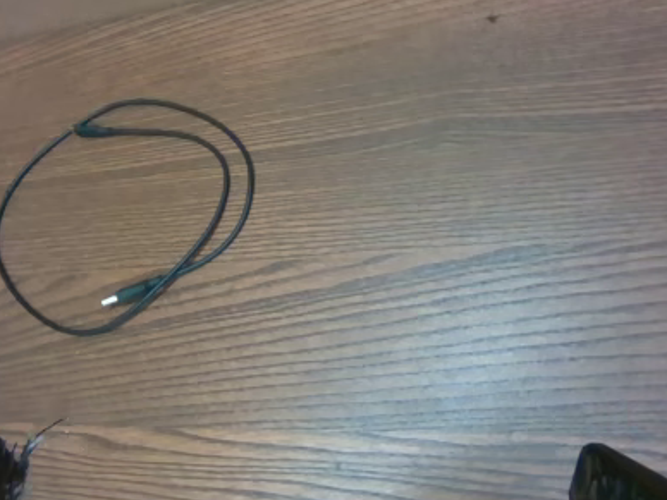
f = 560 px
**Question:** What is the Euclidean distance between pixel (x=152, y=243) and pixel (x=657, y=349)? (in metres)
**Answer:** 0.358 m

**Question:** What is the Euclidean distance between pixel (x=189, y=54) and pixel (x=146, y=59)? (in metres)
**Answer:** 0.043 m

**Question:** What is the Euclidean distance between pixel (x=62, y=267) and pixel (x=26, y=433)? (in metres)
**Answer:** 0.133 m

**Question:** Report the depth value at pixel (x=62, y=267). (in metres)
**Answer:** 0.448 m

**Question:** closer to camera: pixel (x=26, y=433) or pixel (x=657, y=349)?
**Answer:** pixel (x=657, y=349)

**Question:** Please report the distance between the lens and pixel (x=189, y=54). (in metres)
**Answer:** 0.492 m

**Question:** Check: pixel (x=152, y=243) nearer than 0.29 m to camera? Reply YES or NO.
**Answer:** NO

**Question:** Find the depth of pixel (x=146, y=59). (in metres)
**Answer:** 0.501 m

